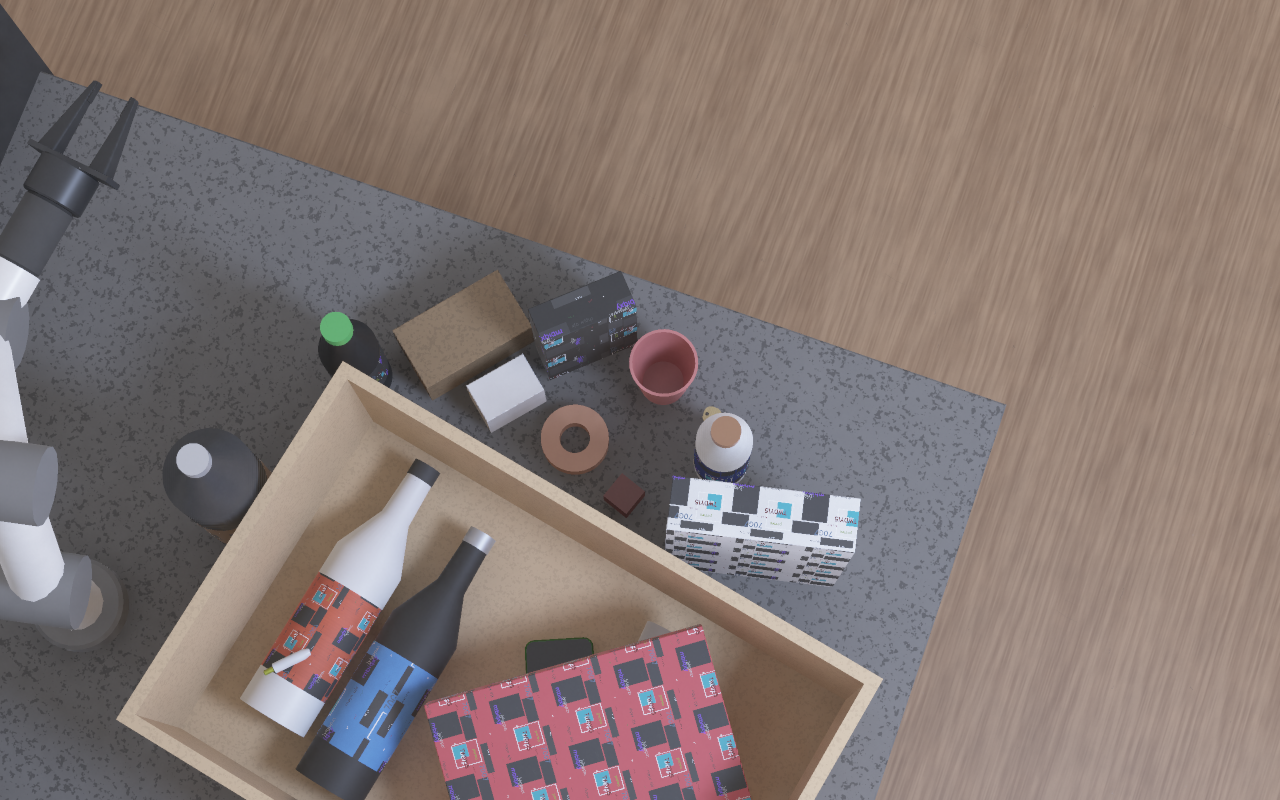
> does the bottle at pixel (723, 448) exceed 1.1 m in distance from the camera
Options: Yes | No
Yes
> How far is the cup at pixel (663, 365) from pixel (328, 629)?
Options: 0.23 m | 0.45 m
0.45 m
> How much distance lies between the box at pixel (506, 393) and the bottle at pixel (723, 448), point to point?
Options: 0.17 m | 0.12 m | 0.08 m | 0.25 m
0.25 m
